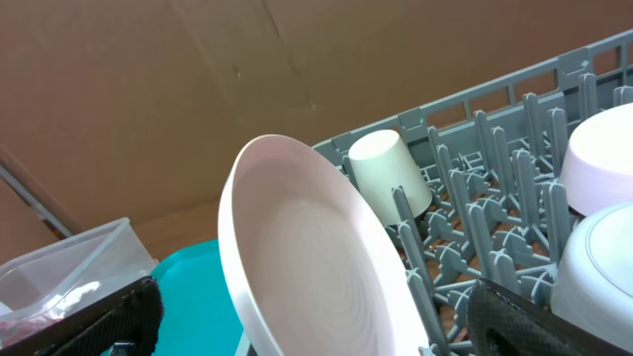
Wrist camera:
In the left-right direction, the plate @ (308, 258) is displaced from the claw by 4 mm left.
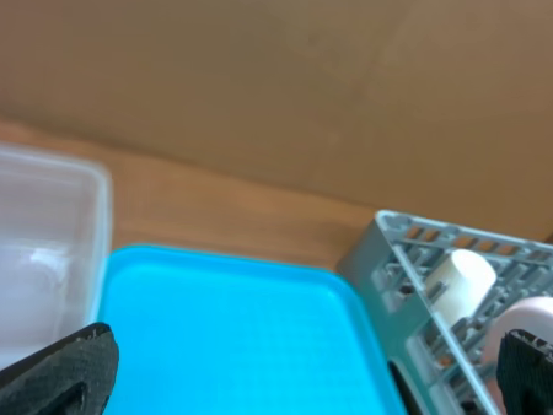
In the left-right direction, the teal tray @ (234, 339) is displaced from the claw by 74 mm left.
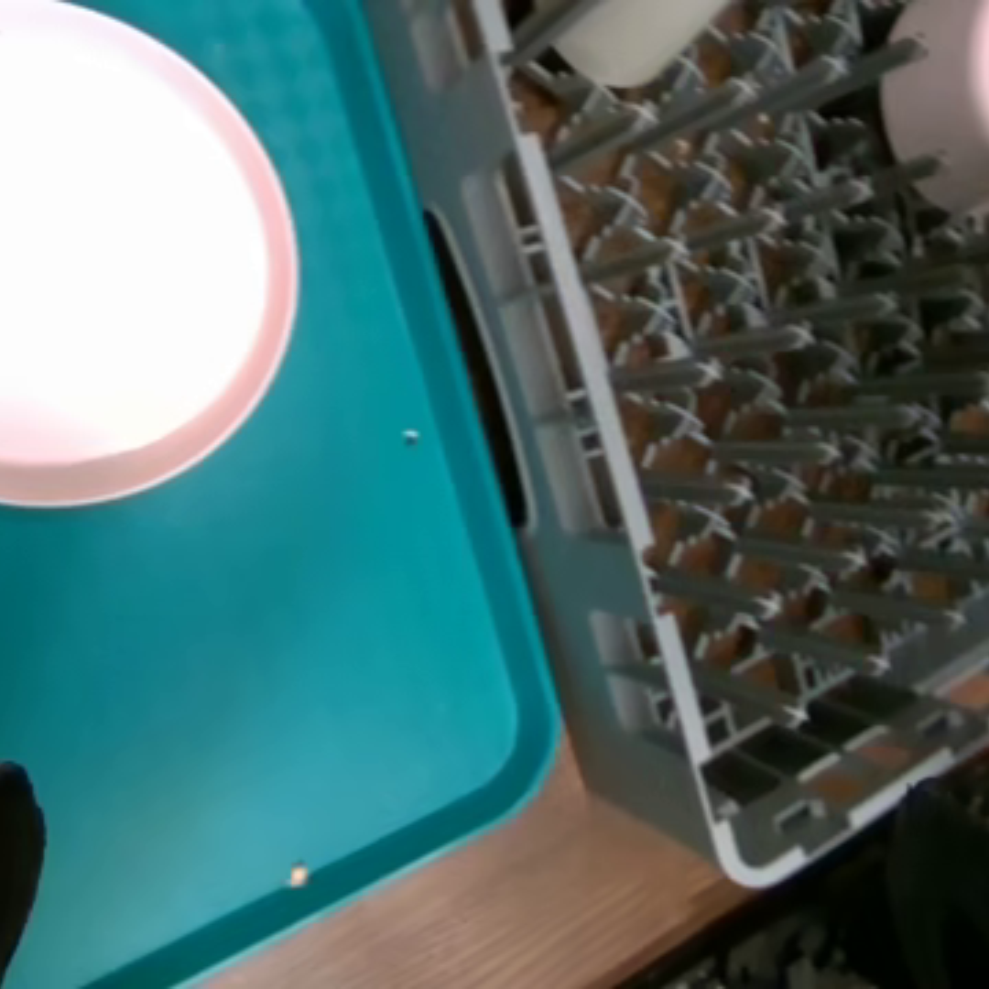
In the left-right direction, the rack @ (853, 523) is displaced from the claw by 205 mm right.
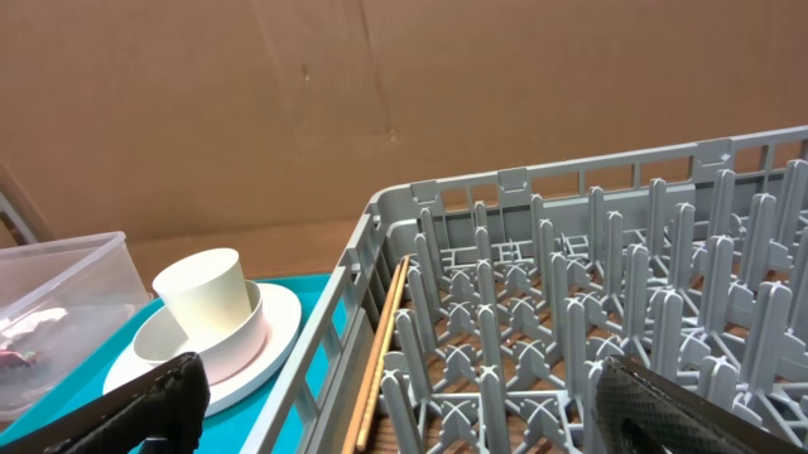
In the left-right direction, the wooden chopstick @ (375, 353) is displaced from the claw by 21 mm left.
